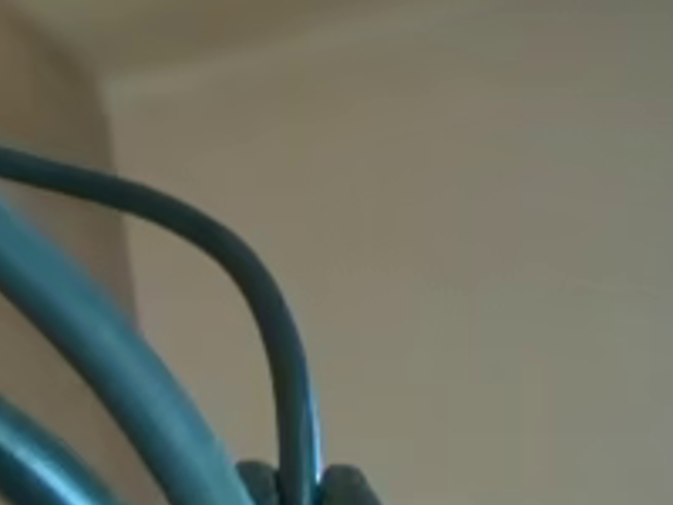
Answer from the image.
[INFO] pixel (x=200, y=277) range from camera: 96.3 cm
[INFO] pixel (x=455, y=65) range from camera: 95.4 cm
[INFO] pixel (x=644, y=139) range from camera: 91.3 cm
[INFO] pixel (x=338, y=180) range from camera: 95.7 cm
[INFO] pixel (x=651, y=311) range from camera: 88.9 cm
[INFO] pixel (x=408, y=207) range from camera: 94.0 cm
